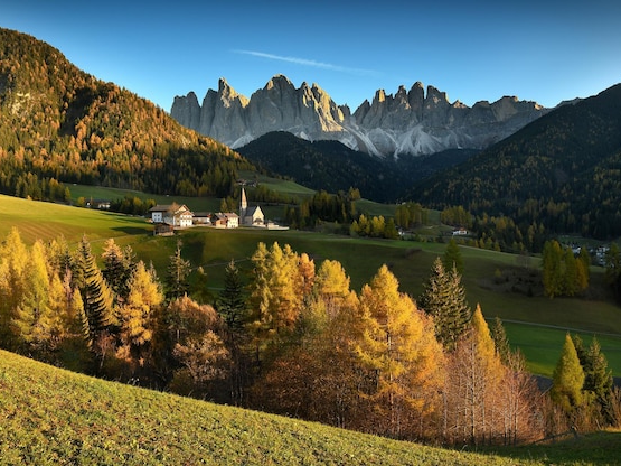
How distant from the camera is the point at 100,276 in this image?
4907cm

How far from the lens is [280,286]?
4541 centimetres

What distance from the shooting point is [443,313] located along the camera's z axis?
177ft

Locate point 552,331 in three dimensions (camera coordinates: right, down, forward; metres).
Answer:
(42.56, 17.35, 76.08)

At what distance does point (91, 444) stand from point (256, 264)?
3363 cm

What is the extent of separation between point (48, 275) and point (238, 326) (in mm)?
23259

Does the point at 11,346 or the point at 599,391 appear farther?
the point at 599,391

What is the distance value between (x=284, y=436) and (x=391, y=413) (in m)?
12.9

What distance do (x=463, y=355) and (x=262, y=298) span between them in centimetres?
2013

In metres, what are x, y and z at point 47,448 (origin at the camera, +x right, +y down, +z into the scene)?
(-8.62, 7.07, 13.62)

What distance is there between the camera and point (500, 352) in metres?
53.9

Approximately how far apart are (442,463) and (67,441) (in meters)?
14.5

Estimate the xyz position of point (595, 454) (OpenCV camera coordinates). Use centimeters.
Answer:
(1313, 1020, 1994)

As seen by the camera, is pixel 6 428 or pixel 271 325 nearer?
pixel 6 428

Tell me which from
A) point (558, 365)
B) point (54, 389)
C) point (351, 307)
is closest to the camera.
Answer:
point (54, 389)

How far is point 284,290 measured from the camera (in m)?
45.3

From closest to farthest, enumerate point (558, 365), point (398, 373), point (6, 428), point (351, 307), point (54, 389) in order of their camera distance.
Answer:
point (6, 428) < point (54, 389) < point (398, 373) < point (351, 307) < point (558, 365)

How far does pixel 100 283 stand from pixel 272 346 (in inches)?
832

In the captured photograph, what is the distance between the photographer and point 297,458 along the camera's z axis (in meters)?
16.4

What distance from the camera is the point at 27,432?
47.4 ft

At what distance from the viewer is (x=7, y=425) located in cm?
1468

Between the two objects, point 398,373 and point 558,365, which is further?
point 558,365

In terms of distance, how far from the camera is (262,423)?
68.7 ft
